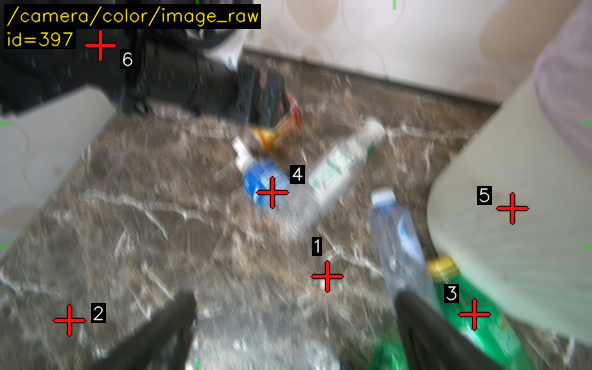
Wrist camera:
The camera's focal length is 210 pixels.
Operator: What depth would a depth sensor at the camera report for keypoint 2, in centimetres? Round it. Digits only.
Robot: 34
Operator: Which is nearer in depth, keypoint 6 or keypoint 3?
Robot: keypoint 6
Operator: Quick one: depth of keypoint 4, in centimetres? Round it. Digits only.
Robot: 30
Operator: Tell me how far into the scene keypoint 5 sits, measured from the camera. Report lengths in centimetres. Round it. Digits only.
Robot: 16
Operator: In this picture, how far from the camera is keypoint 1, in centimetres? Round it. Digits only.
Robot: 31
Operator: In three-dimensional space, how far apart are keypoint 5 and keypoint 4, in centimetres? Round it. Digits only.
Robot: 24
